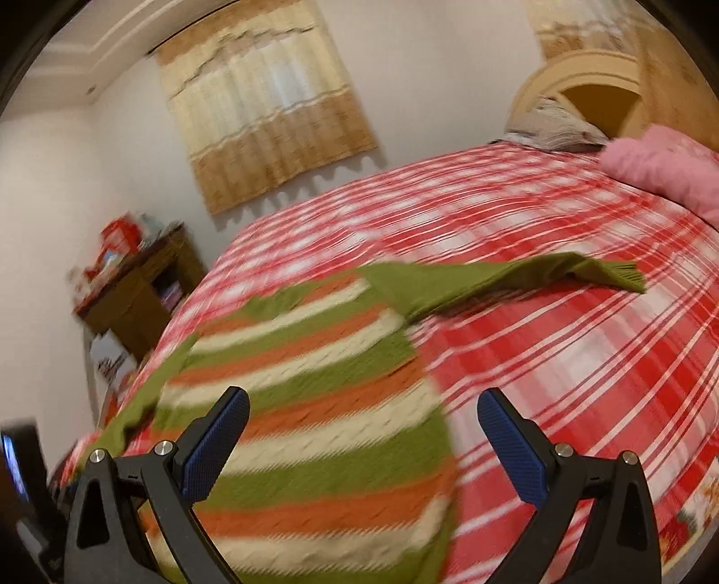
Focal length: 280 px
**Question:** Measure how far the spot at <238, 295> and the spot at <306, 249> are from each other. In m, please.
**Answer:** 0.224 meters

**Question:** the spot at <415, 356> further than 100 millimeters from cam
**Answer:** yep

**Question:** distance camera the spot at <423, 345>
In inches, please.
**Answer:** 12.1 inches

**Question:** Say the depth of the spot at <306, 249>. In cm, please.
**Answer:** 72.9 centimeters

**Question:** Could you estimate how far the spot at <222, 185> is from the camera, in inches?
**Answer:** 76.9 inches

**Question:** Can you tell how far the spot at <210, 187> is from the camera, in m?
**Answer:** 1.944 meters

